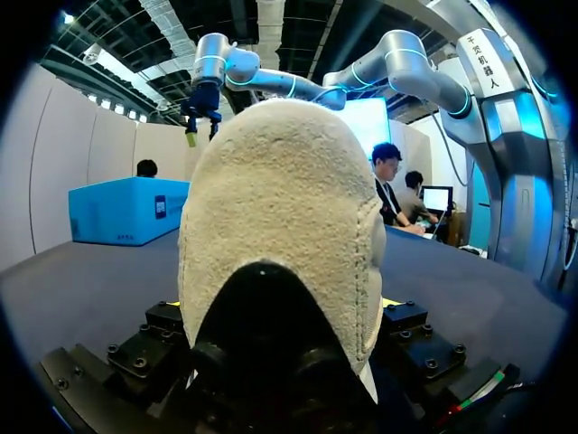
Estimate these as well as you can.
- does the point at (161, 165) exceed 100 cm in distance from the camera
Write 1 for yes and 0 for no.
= 1
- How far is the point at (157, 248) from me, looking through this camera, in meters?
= 0.303
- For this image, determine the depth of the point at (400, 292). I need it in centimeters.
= 16.4
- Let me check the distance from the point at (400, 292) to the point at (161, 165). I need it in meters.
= 2.869
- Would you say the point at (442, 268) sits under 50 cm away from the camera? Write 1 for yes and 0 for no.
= 1
